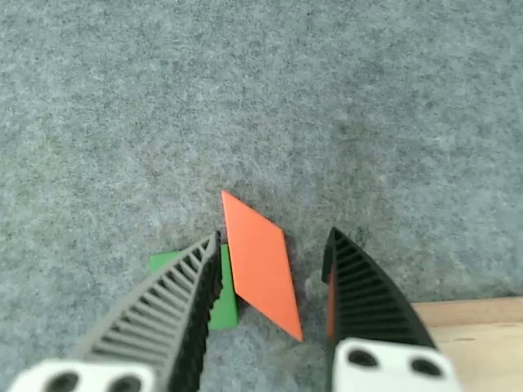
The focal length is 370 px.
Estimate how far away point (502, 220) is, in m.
0.181
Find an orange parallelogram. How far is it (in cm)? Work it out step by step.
Position in the image: (259, 263)
Opposite edges: (232, 271), (289, 260)
Size in the image = √((289 − 232)² + (271 − 260)²) = 58 px
Actual size ≈ 2.6 cm
Depth = focal length × actual size / size in the image = 370 × 2.6 / 58 = 16.6 cm
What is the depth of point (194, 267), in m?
0.112
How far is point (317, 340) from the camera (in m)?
0.164
